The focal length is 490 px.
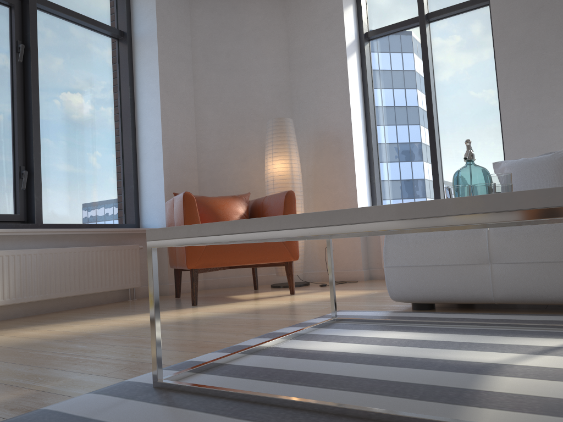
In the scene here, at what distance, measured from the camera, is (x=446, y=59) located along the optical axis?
183 inches

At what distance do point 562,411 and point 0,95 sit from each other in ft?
13.2

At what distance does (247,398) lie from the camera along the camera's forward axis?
1.16 meters

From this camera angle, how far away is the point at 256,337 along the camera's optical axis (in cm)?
199

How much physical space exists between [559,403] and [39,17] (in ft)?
14.5

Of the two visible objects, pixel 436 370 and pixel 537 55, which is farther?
pixel 537 55

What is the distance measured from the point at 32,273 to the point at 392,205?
307 centimetres

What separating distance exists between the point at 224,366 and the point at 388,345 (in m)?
0.57

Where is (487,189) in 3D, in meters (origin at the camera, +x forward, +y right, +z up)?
(1.52, 0.64, 0.07)

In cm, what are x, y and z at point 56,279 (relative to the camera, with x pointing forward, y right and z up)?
(348, -160, -49)

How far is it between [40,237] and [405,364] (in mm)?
2982

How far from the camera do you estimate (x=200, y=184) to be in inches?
187

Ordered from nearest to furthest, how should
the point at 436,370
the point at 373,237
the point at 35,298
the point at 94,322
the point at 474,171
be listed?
1. the point at 436,370
2. the point at 474,171
3. the point at 94,322
4. the point at 35,298
5. the point at 373,237

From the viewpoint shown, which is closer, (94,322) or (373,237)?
(94,322)

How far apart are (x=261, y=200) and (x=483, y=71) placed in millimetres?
2362

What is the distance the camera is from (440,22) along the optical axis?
4673 mm

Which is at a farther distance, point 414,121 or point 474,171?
point 414,121

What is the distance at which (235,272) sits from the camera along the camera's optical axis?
4.76 m

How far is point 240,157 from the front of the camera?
4.86 metres

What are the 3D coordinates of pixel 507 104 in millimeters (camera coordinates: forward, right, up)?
(3907, 1813, 853)

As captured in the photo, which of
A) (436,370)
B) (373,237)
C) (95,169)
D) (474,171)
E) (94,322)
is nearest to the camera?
(436,370)

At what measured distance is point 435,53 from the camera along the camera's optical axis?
185 inches

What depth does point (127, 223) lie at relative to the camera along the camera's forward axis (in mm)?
4544
